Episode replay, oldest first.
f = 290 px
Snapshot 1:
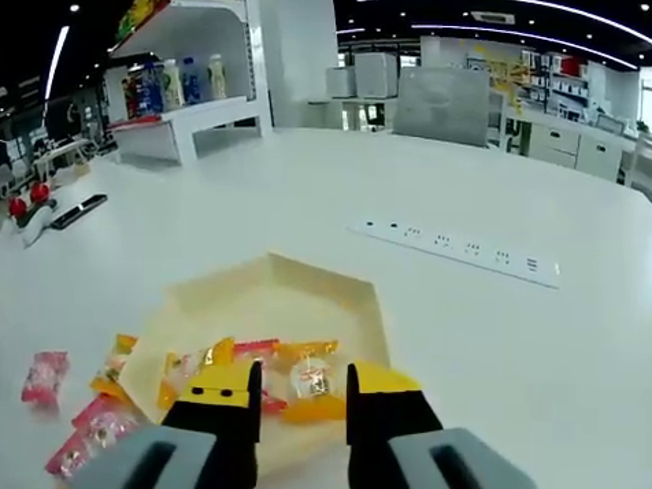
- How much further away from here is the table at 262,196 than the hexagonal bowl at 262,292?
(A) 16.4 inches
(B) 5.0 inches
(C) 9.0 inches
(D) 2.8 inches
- C
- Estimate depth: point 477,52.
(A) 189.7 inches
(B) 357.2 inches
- A
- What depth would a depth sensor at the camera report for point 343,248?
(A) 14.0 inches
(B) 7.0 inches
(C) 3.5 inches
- A
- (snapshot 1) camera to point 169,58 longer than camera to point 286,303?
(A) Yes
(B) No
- A
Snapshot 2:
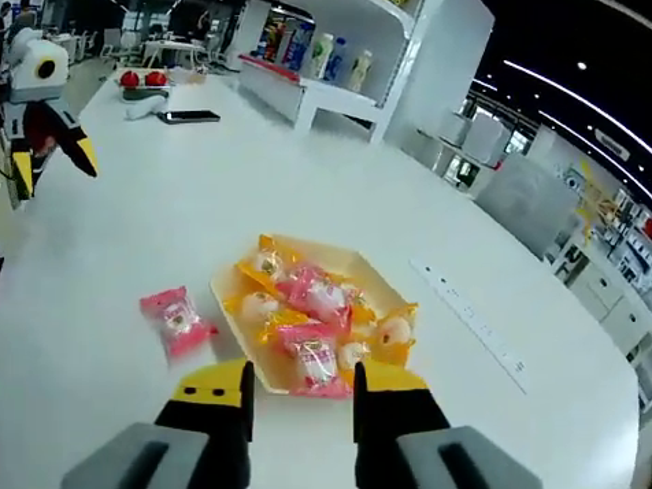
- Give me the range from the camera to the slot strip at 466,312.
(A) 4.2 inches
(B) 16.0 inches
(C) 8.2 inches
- B
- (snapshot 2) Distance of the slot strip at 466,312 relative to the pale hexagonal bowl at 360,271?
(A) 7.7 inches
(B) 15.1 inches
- A
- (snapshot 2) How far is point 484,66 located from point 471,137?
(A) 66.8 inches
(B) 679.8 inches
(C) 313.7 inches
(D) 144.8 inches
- D
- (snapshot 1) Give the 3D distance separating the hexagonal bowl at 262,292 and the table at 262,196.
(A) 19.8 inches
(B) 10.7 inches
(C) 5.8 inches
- B
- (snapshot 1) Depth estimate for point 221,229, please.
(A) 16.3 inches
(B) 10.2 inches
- A
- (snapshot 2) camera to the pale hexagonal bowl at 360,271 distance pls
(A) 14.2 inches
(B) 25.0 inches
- A
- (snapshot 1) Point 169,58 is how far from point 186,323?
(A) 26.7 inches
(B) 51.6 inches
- B
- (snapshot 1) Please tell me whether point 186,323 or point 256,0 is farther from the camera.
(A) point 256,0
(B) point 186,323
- A
